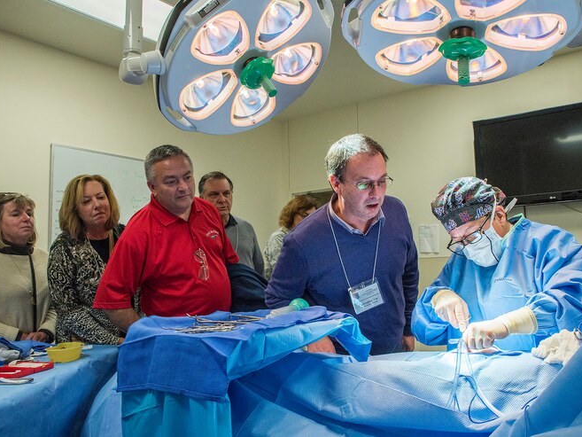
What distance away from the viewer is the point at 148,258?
174 cm

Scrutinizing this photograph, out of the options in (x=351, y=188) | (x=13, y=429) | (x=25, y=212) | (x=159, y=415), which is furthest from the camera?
(x=25, y=212)

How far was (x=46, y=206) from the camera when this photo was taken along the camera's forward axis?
3495 millimetres

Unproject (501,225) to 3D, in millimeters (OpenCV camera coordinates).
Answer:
(725, 24, 1662)

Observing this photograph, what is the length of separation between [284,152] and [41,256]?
3.35m

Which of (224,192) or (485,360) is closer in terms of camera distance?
(485,360)

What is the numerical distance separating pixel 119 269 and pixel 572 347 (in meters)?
1.38

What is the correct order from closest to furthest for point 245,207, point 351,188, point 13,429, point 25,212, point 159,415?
point 159,415, point 13,429, point 351,188, point 25,212, point 245,207

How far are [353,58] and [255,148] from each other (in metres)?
1.67

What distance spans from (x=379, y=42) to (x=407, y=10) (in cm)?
9

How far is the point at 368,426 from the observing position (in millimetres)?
925

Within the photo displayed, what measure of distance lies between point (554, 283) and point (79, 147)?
3.40 metres

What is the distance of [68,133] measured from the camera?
3.63 m

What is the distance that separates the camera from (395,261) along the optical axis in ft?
5.91

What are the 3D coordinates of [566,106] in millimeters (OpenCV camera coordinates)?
(2164, -877, 3801)

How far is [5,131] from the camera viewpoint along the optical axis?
10.8 feet

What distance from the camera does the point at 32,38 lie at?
3.43 metres

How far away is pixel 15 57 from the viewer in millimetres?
3371

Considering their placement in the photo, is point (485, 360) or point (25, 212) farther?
point (25, 212)

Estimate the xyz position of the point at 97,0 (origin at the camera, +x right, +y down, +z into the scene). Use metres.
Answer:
(-0.88, -0.99, 2.18)

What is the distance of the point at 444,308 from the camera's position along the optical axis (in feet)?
4.99

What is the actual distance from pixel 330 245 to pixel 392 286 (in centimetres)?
29

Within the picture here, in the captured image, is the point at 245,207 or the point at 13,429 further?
the point at 245,207
